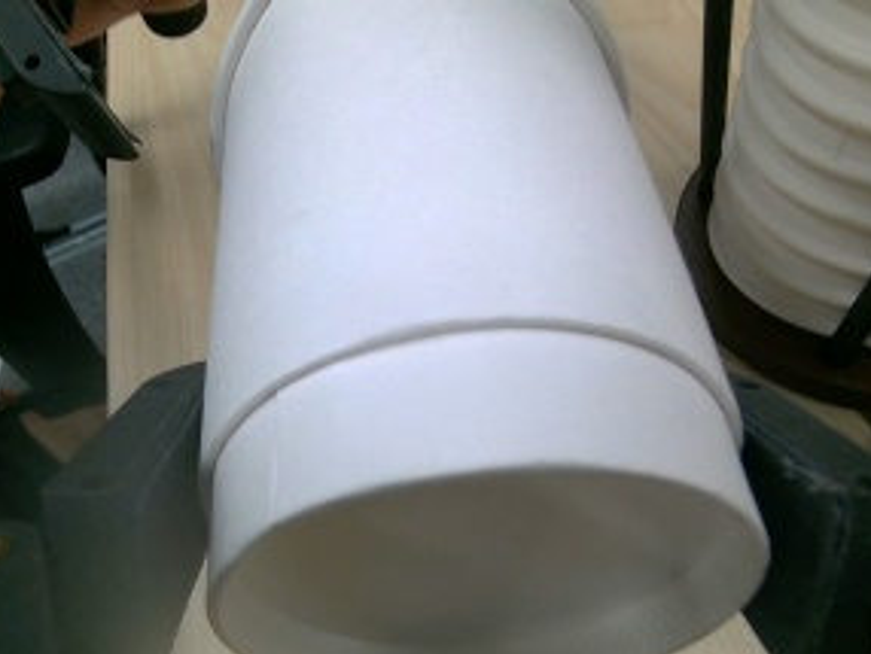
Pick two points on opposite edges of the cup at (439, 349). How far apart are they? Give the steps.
Physical size ~ 4.9 cm
Edges: (211, 349), (714, 349)
Size in pixels = 714 - 211 = 503 px
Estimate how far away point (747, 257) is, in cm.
17.6
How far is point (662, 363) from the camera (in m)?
0.057
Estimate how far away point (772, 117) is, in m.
0.145
